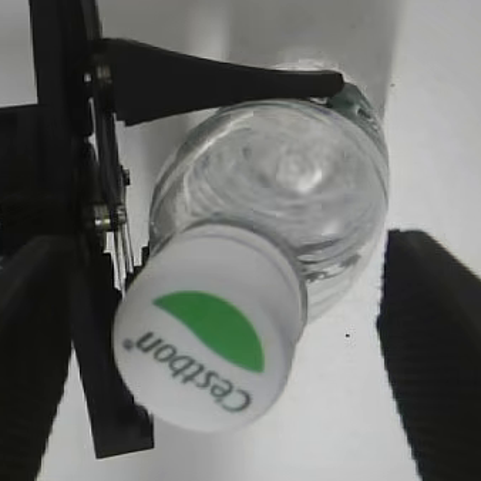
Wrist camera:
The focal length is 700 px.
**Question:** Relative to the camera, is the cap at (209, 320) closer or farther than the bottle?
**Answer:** closer

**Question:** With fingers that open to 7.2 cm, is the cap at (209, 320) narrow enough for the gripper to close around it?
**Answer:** yes

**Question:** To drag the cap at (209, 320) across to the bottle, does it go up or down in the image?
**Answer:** up

